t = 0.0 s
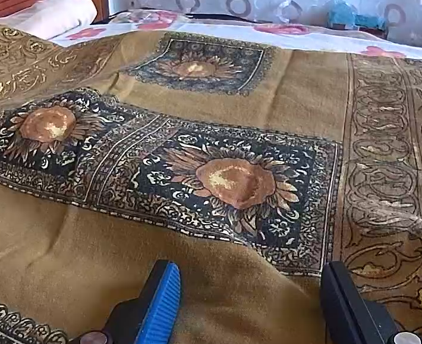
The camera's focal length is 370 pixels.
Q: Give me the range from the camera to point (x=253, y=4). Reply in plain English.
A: Estimated at 1962 mm.
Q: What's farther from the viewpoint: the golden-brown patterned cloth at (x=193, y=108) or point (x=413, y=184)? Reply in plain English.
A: Farther: the golden-brown patterned cloth at (x=193, y=108)
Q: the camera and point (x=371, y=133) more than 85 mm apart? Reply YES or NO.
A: YES.
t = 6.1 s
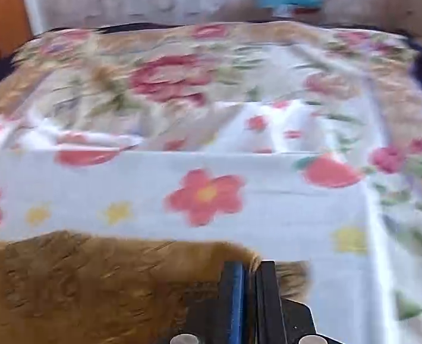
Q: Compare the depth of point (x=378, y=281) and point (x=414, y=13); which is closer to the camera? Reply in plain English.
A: Point (x=378, y=281) is closest.
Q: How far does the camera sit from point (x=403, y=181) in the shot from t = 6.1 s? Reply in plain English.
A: 613 mm.
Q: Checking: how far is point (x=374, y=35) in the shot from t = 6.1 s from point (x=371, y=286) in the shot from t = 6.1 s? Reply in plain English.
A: They're about 1178 mm apart.
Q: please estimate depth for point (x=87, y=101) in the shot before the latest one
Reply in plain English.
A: It's roughly 209 mm from the lens.
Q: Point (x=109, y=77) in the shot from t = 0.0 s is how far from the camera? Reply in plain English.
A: About 255 mm.
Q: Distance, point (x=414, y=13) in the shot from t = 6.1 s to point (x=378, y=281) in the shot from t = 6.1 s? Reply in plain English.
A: Around 1941 mm.
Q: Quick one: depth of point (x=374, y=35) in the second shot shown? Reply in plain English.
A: Roughly 1126 mm.
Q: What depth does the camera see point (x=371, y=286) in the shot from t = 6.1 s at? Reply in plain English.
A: I'd say 191 mm.
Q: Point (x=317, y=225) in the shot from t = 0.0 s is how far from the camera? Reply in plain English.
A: 142 mm or so.
